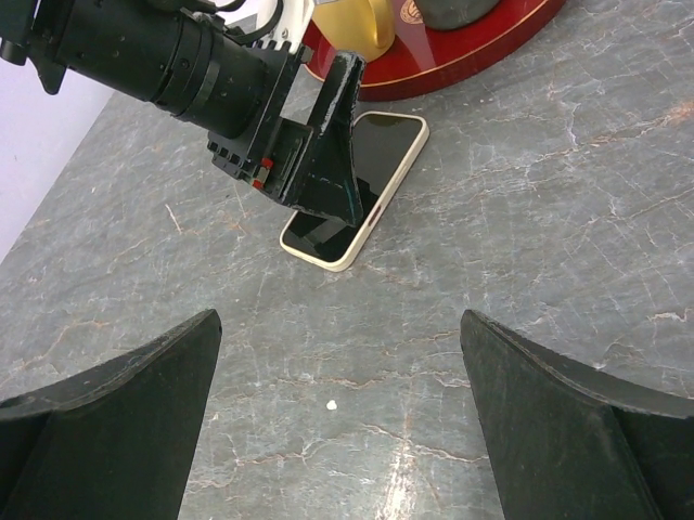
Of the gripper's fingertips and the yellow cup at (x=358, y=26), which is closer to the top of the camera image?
The yellow cup at (x=358, y=26).
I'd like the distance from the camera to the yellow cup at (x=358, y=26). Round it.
41 cm.
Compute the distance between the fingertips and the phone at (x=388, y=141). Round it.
25 cm.
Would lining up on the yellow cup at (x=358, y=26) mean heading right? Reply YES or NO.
YES.
